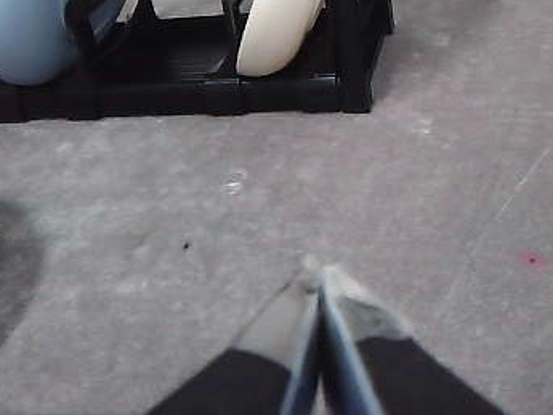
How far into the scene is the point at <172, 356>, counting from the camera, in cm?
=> 29.9 cm
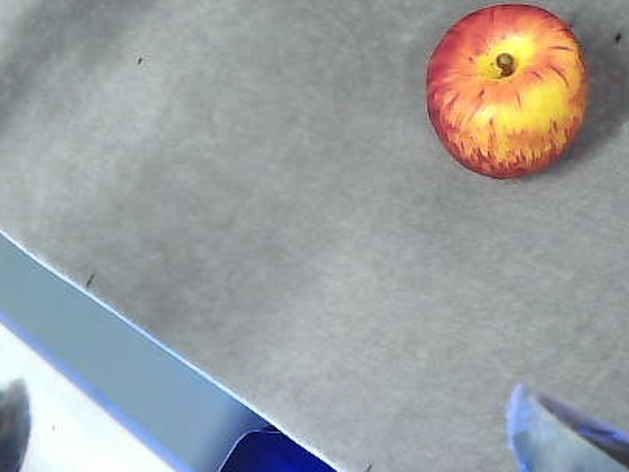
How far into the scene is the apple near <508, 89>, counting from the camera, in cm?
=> 30.5 cm
